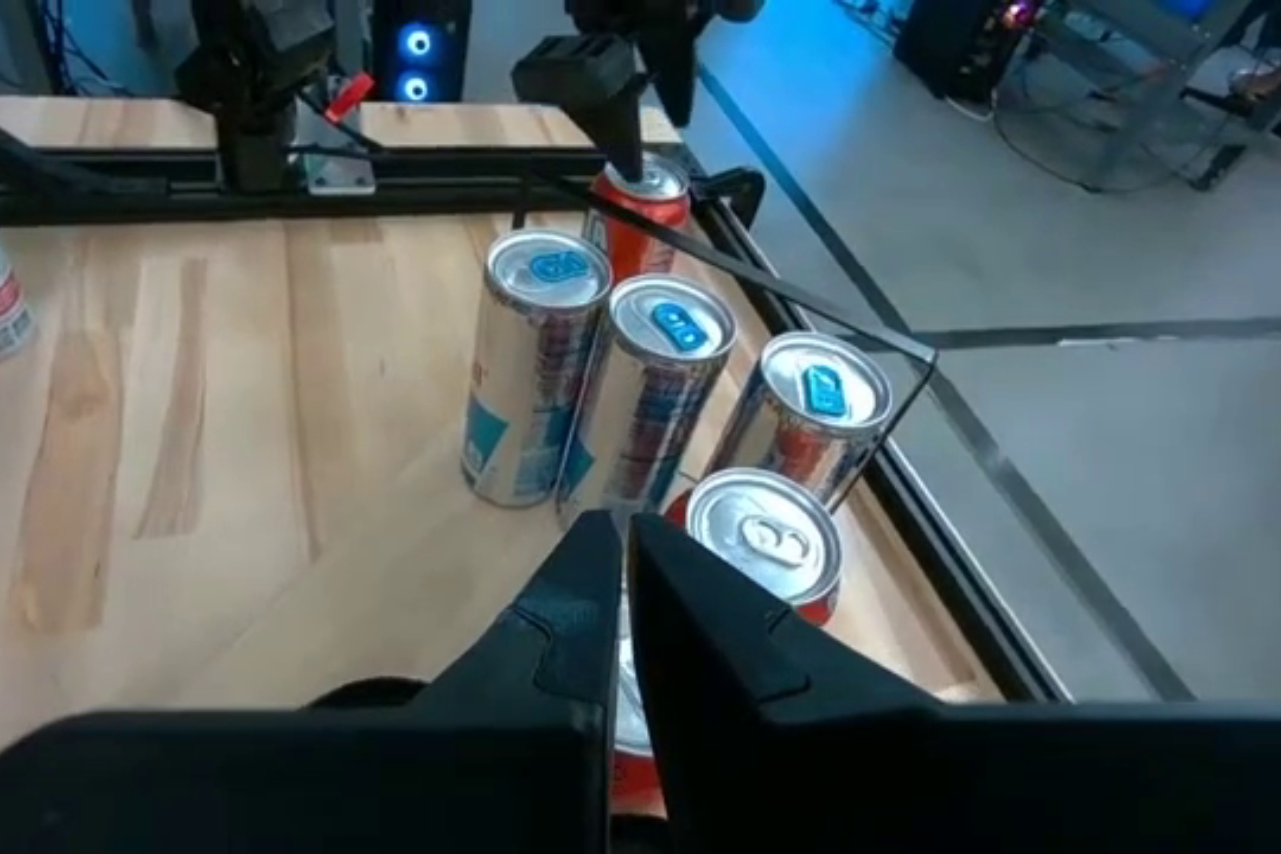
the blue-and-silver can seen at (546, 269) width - 1.9 inches.
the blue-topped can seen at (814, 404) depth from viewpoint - 11.3 inches.
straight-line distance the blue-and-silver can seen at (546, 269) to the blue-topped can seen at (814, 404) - 4.7 inches.
